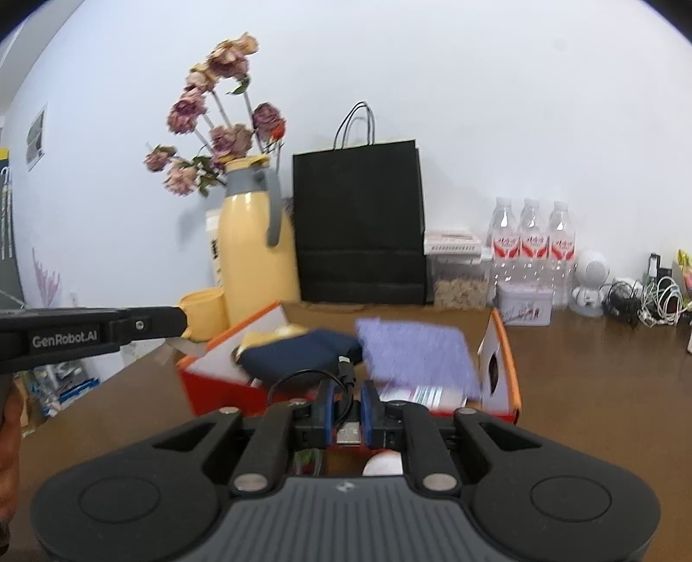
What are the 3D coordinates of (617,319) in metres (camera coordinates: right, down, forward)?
(0.563, 0.016, 0.494)

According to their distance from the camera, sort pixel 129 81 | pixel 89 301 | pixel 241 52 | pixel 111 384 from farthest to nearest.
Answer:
pixel 89 301
pixel 129 81
pixel 111 384
pixel 241 52

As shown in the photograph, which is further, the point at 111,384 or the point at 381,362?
the point at 111,384

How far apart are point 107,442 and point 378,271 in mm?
520

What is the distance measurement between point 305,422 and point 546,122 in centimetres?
72.6

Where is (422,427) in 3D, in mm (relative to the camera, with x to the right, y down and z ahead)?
(20, 31, 81)

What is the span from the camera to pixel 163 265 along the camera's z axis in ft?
3.003

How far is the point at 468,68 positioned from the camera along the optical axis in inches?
19.65

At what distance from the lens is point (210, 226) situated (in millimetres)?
603

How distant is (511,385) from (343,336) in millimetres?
177

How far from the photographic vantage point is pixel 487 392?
314mm

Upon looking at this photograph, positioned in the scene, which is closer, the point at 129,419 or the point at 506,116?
the point at 129,419

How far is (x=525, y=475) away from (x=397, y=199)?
545mm

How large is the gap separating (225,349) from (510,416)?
0.322 metres

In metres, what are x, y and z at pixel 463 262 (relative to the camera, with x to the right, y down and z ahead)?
(0.197, -0.084, 0.514)

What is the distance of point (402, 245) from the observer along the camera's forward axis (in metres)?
0.567

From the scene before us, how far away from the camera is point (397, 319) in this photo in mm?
446

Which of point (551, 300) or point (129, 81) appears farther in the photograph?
point (129, 81)

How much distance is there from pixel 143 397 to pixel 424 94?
0.754 meters

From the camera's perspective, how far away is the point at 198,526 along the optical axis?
1.58 inches

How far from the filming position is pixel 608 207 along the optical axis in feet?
1.641

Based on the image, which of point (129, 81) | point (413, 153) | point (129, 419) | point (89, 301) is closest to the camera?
point (129, 419)

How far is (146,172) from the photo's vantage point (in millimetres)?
824
